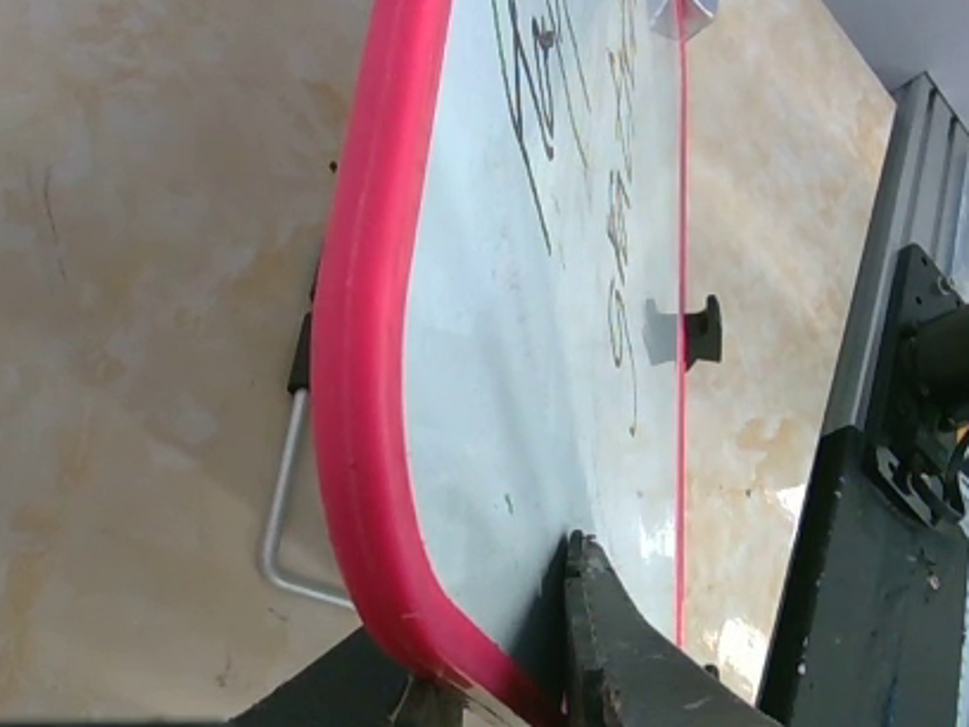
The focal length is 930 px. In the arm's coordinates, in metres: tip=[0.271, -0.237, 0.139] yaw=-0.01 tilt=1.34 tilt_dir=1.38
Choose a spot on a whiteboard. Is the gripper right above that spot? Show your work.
Whiteboard: at (516, 352)
Where the gripper would land: (509, 567)
Offset right in the picture ≈ -0.024 m
Offset up in the picture ≈ 0.016 m
Picture right, in the arm's axes = (cos(yaw), sin(yaw)) = (cos(-0.01), sin(-0.01)) = (1.000, -0.010)
Picture up, in the arm's axes = (-sin(yaw), cos(yaw)) = (0.010, 1.000)
Move = offset right × picture right + offset up × picture up = -0.024 × (1.000, -0.010) + 0.016 × (0.010, 1.000) = (-0.024, 0.016) m
Goal = tip + move = (0.271, -0.237) + (-0.024, 0.016) = (0.247, -0.221) m
Distance to move = √((-0.024)² + 0.016²) = 0.029 m
Lined up (within 0.02 m)? 0.029 ≥ 0.02, so no
